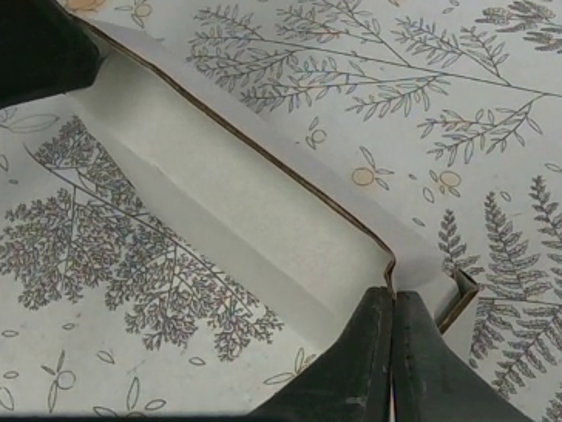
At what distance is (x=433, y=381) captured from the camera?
8.8cm

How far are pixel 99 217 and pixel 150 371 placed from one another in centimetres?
6.8

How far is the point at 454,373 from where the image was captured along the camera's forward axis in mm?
92

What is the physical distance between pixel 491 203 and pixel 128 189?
0.143m

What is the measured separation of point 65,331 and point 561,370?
0.176m

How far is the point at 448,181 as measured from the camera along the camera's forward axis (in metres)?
0.253

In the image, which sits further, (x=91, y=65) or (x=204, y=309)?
(x=204, y=309)

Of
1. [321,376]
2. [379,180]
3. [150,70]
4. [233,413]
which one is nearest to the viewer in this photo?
[321,376]

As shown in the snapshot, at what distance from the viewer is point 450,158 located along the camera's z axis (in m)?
0.257

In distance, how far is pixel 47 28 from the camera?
172 mm

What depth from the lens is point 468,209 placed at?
0.805 feet

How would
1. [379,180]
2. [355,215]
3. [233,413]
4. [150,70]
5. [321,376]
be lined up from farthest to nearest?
[379,180] → [233,413] → [150,70] → [355,215] → [321,376]

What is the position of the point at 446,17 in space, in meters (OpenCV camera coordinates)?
(0.074, -0.086, 0.290)

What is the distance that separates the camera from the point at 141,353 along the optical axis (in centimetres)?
24.5

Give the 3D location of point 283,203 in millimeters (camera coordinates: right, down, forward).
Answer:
(1, -2, 162)

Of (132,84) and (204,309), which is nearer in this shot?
(132,84)

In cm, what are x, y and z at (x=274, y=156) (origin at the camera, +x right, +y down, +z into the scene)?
(-0.1, -1.3, 16.5)

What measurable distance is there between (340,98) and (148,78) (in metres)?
0.109

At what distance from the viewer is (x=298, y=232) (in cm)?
15.9

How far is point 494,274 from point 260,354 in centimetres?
8.8

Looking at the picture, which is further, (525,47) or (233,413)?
(525,47)

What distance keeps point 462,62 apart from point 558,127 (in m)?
0.050

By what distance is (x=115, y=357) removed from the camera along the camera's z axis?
0.809 feet
